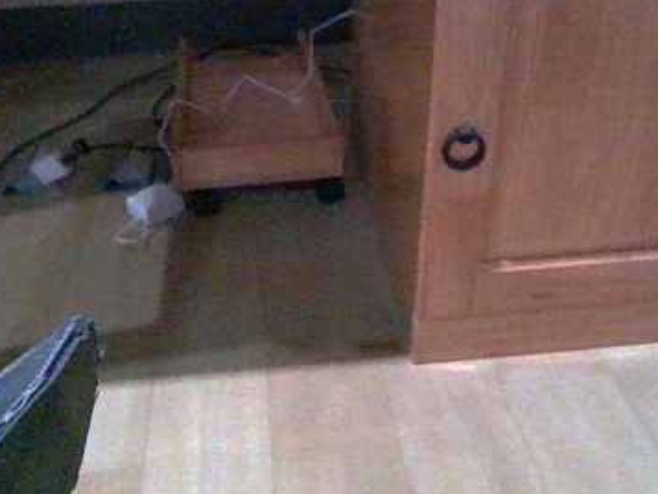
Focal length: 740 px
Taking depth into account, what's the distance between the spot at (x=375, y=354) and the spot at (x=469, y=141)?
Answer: Best guess: 0.303 m.
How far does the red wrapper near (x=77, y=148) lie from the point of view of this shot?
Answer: I can't find the red wrapper in this picture.
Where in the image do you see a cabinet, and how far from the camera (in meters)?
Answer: (x=625, y=83), 0.677 m
